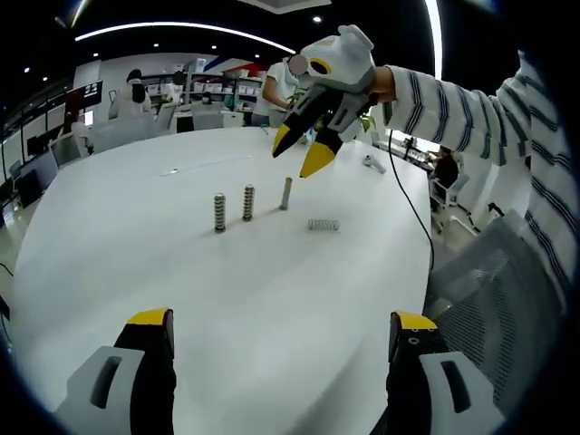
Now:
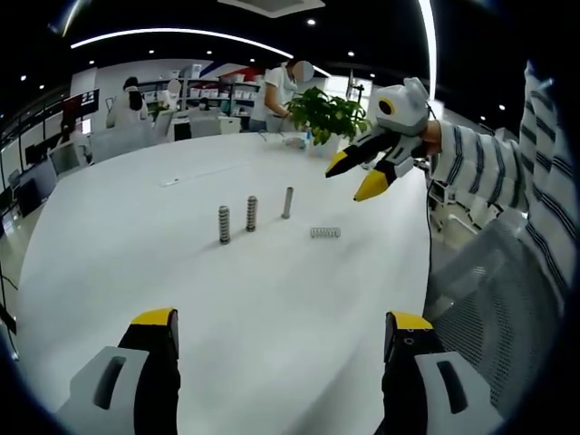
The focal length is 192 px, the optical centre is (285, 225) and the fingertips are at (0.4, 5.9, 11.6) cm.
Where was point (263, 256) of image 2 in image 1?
[258, 246]
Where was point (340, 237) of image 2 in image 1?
[339, 231]
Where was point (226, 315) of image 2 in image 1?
[218, 307]
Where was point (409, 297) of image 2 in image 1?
[408, 297]
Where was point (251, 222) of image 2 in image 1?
[248, 211]
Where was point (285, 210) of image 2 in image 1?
[284, 201]
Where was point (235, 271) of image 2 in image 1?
[229, 260]
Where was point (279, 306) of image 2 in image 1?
[274, 299]
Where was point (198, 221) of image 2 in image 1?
[194, 210]
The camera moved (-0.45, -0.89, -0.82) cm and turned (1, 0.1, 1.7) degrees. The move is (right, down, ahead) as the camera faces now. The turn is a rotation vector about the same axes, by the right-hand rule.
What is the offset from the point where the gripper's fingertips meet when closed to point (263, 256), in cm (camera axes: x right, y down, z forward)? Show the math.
In image 1: (258, 246)
Lens distortion: small
With the camera's turn undone = (258, 246) rotated by (-1, -0.1, -1.7) degrees = (258, 250)
Shift in y = 250 - 256 = -6 px, too small to triangulate
Depth by eye ~ 26.3 cm
Right of the camera = (x - centre x) * depth / focal length = (263 - 285) * 26.3 / 192 = -3.0 cm
Down from the camera = (y - centre y) * depth / focal length = (256 - 225) * 26.3 / 192 = 4.2 cm
Offset = (right, down, depth) - fingertips = (-3.0, 4.2, 26.3) - (0.4, 5.9, 11.6) = (-3.4, -1.7, 14.7) cm
If I closed now, would that point be between the fingertips? no
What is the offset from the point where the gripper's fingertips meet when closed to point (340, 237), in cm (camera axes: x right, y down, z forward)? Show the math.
In image 1: (339, 231)
Lens distortion: small
With the camera's turn undone = (339, 231) rotated by (-1, -0.1, -1.7) degrees = (339, 233)
Shift in y = 233 - 237 = -4 px, too small to triangulate
Depth by eye ~ 32.8 cm
Right of the camera ~ 9.7 cm
Down from the camera ~ 2.1 cm
Offset = (right, down, depth) - fingertips = (9.7, 2.1, 32.8) - (0.4, 5.9, 11.6) = (9.3, -3.8, 21.2) cm
If I closed now, would that point be between the fingertips? no
